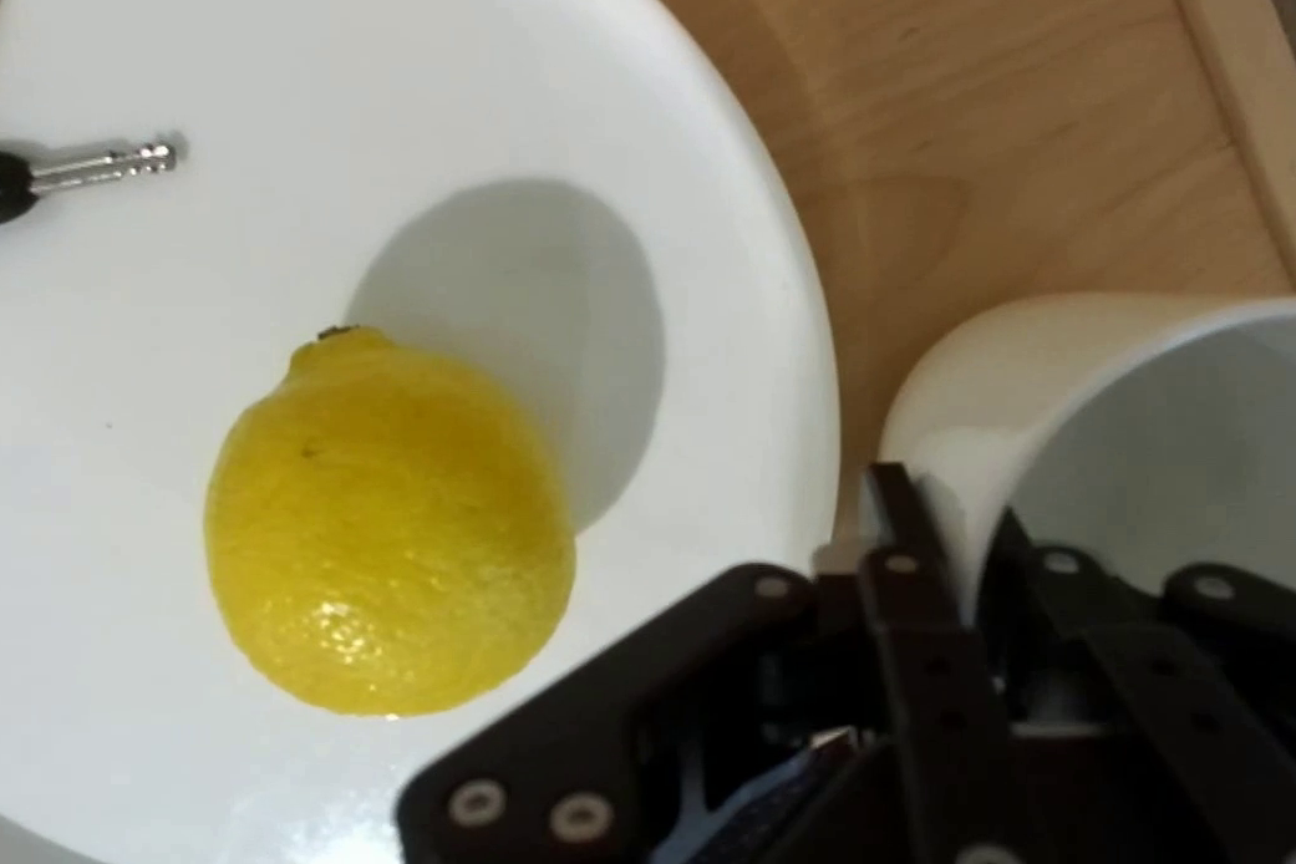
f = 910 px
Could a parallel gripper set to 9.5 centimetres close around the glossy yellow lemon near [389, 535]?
Yes.
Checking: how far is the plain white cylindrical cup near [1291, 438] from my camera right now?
~18.5 centimetres.
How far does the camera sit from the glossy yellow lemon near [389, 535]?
~15.2 centimetres.
